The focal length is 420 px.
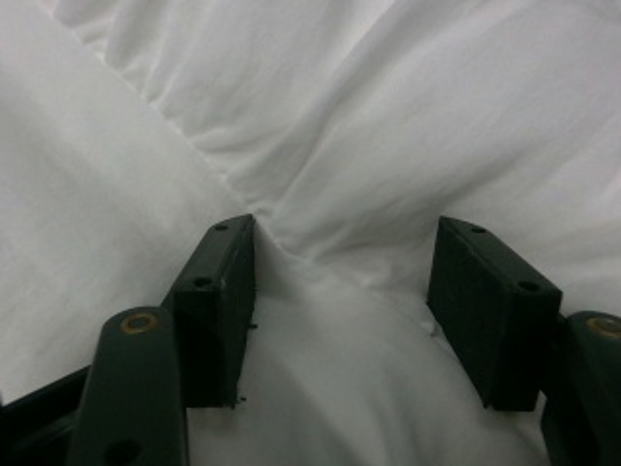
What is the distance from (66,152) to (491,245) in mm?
137

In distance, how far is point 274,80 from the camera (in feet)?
0.45

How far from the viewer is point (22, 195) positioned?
137 mm

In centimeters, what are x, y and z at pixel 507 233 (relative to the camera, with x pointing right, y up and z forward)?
(5.1, 0.0, 11.0)

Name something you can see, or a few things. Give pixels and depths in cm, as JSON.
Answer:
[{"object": "cloth", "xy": [474, 117], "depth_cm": 11.5}]

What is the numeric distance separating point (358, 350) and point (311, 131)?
0.216 ft

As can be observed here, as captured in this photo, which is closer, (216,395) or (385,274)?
(216,395)

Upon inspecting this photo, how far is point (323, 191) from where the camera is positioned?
121mm

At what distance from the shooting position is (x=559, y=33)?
117 millimetres

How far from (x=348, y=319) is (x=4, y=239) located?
111 millimetres

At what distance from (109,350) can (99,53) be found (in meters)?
0.14

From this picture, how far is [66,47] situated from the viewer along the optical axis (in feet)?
0.54

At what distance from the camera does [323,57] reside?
13.2 cm

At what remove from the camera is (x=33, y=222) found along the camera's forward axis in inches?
5.20

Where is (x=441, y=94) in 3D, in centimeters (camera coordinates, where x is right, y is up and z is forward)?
(3.7, 3.9, 12.0)

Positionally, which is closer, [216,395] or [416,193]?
[216,395]

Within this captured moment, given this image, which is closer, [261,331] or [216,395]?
[216,395]

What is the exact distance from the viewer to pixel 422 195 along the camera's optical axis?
114 millimetres
